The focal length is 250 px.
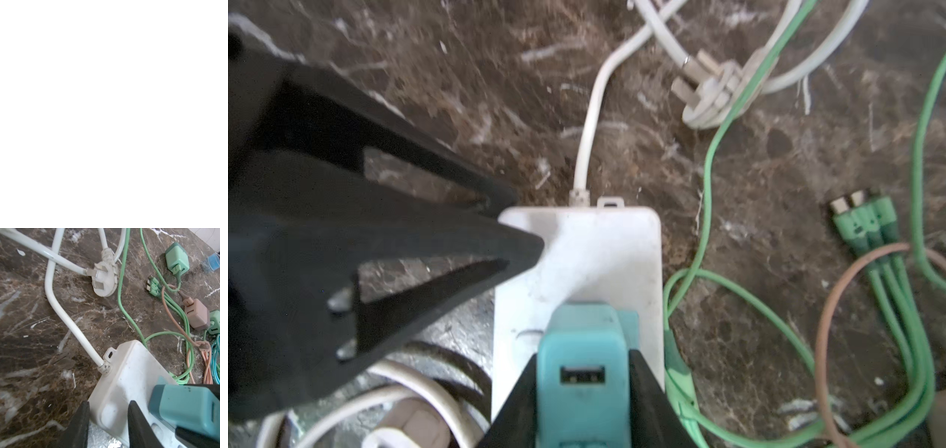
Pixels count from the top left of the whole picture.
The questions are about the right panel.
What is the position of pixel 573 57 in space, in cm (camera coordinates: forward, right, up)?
(15.6, -0.8, 9.5)

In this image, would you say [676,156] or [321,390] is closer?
[321,390]

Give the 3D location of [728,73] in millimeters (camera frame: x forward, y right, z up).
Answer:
(124, 70, 68)

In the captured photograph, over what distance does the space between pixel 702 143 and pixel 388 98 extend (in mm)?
195

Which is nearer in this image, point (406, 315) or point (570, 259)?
point (406, 315)

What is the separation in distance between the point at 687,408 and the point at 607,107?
0.523 feet

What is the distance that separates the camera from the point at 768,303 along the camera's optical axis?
0.464 feet

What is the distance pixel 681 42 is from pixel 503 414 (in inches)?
7.55

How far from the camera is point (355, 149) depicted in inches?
3.37

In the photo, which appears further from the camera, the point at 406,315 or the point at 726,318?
the point at 726,318

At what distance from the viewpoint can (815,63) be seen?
0.125 meters

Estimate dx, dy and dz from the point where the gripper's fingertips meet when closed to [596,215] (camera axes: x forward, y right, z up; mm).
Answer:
(22, 6, 53)

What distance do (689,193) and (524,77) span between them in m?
0.120

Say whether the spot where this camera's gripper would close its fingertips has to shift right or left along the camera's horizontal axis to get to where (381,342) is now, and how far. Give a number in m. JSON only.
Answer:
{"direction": "left", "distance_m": 0.063}

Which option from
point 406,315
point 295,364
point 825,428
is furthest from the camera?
point 825,428

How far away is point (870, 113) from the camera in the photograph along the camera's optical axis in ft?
0.488

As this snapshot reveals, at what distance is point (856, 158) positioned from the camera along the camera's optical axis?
0.147 m

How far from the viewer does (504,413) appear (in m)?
0.064

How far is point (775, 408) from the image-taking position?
136mm

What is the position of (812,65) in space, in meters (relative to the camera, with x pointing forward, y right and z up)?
(0.126, 0.114, 0.073)

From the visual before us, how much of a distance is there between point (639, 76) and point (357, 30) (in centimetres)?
18.2

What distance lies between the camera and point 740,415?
137 mm

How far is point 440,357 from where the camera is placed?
0.142 metres

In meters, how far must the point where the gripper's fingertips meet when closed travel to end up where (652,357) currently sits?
0.036

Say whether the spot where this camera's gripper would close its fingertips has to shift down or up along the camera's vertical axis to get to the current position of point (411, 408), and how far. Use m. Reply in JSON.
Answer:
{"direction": "down", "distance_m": 0.038}

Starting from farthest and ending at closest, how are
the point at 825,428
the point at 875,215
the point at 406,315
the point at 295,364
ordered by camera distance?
the point at 875,215 → the point at 825,428 → the point at 406,315 → the point at 295,364

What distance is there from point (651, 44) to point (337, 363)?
0.645 ft
